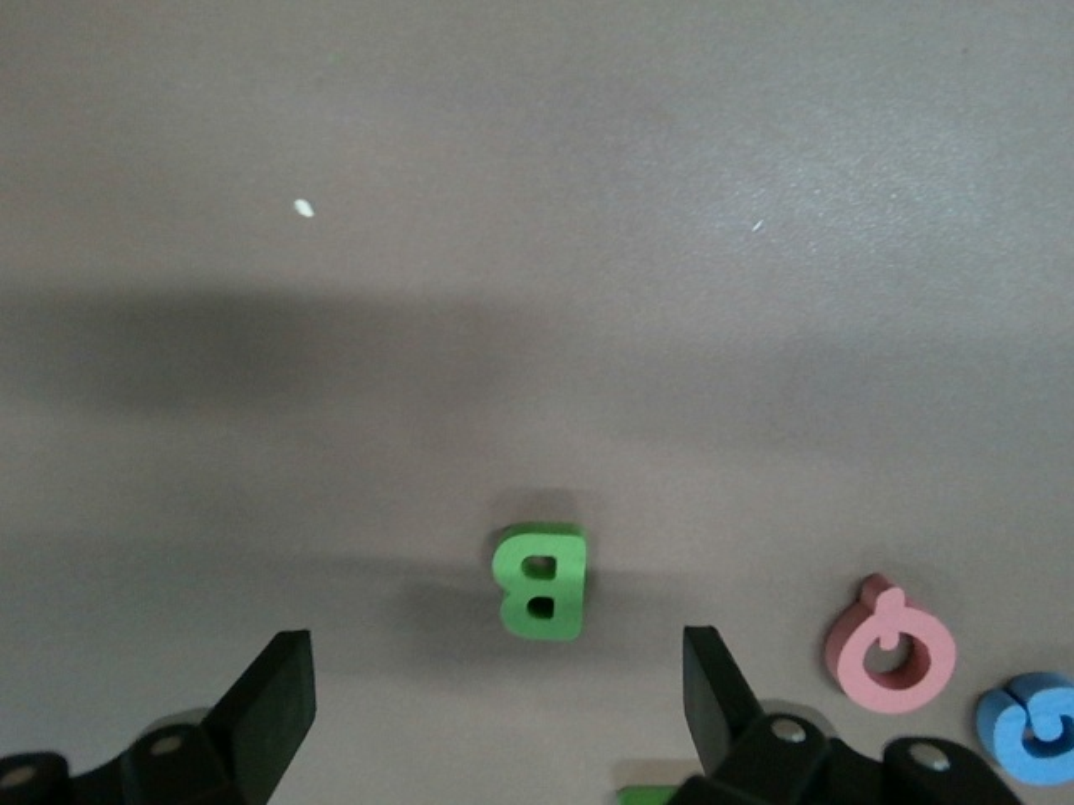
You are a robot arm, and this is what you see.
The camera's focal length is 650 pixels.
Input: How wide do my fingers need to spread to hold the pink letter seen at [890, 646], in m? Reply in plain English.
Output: Measured across, the pink letter seen at [890, 646] comes to 0.035 m.
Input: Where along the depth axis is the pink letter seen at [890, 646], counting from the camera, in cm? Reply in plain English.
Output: The camera is separated from the pink letter seen at [890, 646] by 17.7 cm.
